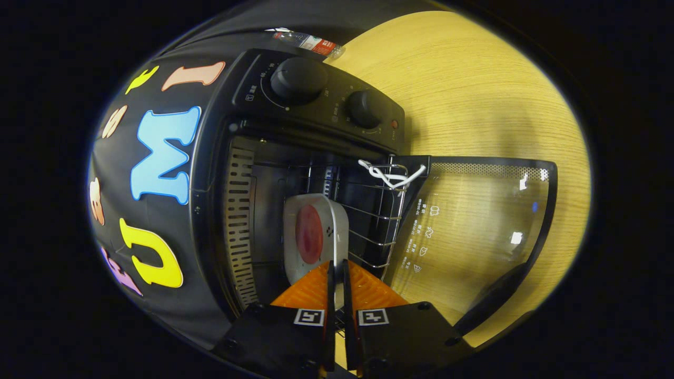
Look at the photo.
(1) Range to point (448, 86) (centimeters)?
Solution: Point (448, 86) sits 12.8 centimeters from the camera.
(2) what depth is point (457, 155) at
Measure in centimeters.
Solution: Seen from the camera, point (457, 155) lies at a depth of 12.7 centimeters.
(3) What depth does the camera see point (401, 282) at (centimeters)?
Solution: From the viewpoint of this photo, point (401, 282) is 14.6 centimeters away.
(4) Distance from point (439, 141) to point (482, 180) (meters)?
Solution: Taking depth into account, point (482, 180) and point (439, 141) are 0.062 meters apart.
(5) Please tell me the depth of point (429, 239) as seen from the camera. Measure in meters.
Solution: Relative to the camera, point (429, 239) sits at a depth of 0.136 meters.
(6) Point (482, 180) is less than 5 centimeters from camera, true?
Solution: Nope
